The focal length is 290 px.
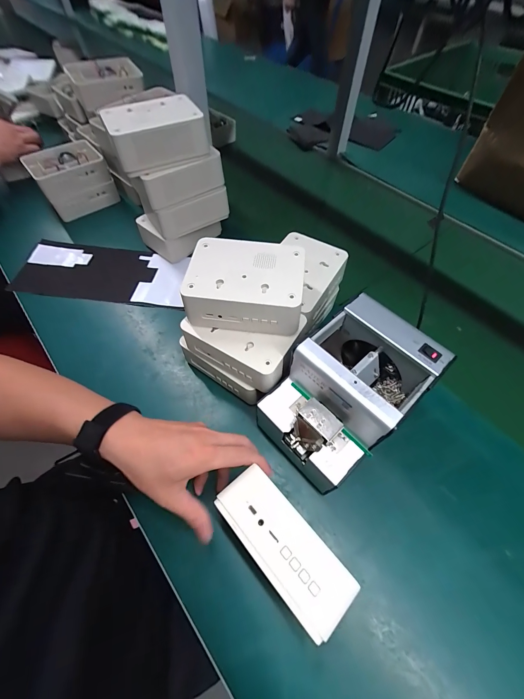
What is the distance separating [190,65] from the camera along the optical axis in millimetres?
417

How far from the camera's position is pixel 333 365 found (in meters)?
0.30

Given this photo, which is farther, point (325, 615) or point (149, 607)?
point (149, 607)

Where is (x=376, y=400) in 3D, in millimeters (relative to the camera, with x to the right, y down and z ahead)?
(111, 49, 286)

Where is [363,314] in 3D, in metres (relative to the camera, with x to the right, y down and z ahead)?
(0.118, -0.041, 0.343)

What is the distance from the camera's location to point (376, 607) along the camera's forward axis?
0.32m

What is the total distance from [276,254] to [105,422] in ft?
0.88

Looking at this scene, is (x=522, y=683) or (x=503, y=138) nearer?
(x=522, y=683)

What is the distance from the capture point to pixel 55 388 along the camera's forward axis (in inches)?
12.83

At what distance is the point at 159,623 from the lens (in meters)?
0.34

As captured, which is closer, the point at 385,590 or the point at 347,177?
the point at 385,590

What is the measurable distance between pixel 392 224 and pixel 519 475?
709mm

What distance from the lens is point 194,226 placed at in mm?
554

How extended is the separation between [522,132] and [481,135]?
0.250 ft

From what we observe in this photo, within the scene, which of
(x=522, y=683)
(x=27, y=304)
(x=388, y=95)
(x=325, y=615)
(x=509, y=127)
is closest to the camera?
(x=325, y=615)

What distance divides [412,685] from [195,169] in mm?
697

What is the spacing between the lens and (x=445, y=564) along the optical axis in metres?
0.33

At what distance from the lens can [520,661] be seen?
0.955 feet

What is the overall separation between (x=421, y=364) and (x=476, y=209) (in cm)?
67.4

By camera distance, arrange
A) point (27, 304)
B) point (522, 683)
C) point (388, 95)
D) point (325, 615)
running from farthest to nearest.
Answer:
1. point (388, 95)
2. point (27, 304)
3. point (522, 683)
4. point (325, 615)

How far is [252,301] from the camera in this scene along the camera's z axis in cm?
32.0

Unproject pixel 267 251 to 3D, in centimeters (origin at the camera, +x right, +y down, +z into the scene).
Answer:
(0.7, -12.1, 36.2)

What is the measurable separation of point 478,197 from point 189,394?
0.83 m
